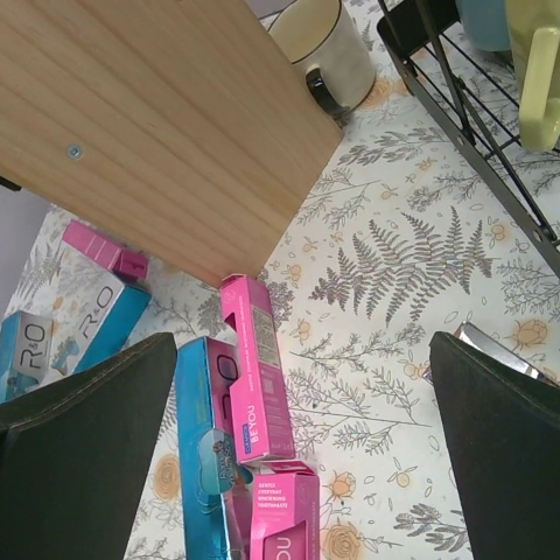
(1) Q: lateral offset of the cream mug at [316, 34] from the end effector's fingertips. (Unit: cm)
Solution: right by 1.0
(2) How far away along the pointing direction is the cream mug at [316, 34] from the gripper fingertips? (Unit: cm) Number only.
Solution: 36.3
